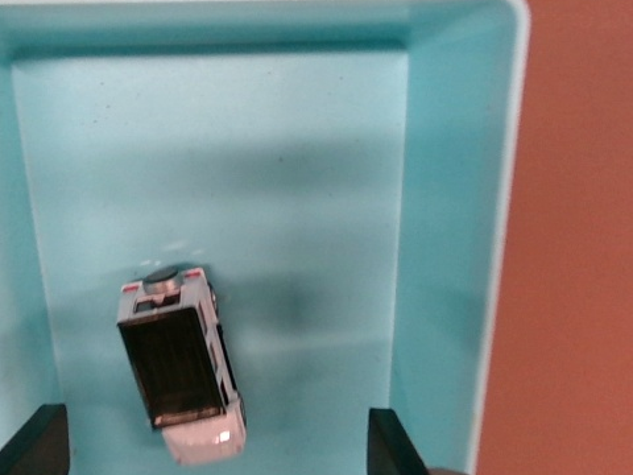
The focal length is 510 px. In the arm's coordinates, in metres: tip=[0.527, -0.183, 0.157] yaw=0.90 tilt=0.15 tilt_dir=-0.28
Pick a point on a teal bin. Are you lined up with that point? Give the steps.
Teal bin: at (462, 247)
Going straight down, the gripper lands at: (220, 268)
Error right in the picture ≈ 0.115 m
Error up in the picture ≈ 0.032 m
Picture right, in the arm's axes = (cos(yaw), sin(yaw)) = (cos(0.90), sin(0.90)) = (0.622, 0.783)
Picture up, in the arm's axes = (-sin(yaw), cos(yaw)) = (-0.783, 0.622)
Move = error right × picture right + error up × picture up = 0.115 × (0.622, 0.783) + 0.032 × (-0.783, 0.622) = (0.046, 0.110) m
New position = tip + move = (0.527, -0.183) + (0.046, 0.110) = (0.573, -0.073) m
Length of the move = √(0.046² + 0.110²) = 0.119 m
Lined up (within 0.02 m)? 0.119 ≥ 0.02, so no
